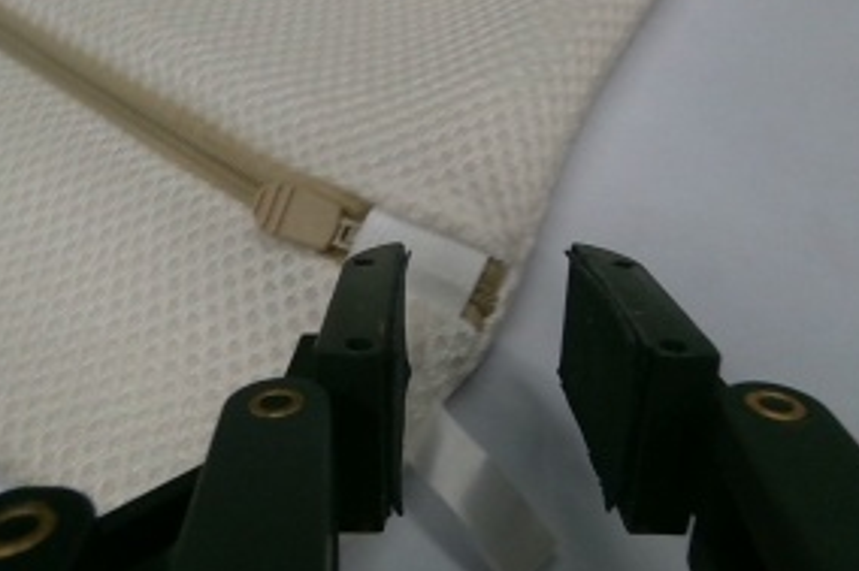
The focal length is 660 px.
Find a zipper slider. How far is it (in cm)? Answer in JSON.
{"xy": [303, 219], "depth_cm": 12.1}
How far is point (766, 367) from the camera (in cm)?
12.0
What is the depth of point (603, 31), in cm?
15.5
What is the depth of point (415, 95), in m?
0.150
